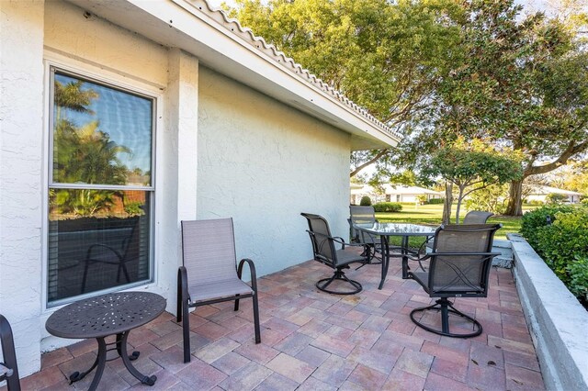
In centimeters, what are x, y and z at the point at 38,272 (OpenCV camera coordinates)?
(-205, 62, 228)

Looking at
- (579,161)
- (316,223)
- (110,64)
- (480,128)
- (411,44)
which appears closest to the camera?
(110,64)

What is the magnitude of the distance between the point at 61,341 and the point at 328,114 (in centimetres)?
477

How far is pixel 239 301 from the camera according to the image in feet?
12.2

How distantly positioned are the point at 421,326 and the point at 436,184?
607cm

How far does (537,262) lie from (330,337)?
297cm

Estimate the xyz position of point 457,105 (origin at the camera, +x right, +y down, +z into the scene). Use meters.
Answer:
(5.97, -3.31, 10.40)

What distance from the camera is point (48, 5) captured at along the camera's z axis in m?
2.48

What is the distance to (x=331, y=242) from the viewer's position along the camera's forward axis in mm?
3887

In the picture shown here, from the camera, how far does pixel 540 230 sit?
4605 mm

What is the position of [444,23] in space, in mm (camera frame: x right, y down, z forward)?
(5218, -5984, 9867)

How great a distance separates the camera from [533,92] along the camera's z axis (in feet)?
32.6

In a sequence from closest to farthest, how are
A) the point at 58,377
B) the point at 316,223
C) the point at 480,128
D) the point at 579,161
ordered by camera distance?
the point at 58,377 → the point at 316,223 → the point at 480,128 → the point at 579,161

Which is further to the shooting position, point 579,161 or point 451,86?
point 579,161

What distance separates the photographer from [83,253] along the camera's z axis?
2.82 metres

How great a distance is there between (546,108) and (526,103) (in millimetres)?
744

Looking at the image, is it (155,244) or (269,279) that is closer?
(155,244)

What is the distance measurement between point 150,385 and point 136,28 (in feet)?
10.5

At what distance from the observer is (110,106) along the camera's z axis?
299cm

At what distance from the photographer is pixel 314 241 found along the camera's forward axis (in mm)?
4453

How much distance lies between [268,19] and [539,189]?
26382mm

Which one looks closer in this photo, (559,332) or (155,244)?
(559,332)

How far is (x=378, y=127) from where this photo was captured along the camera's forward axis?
6703 mm
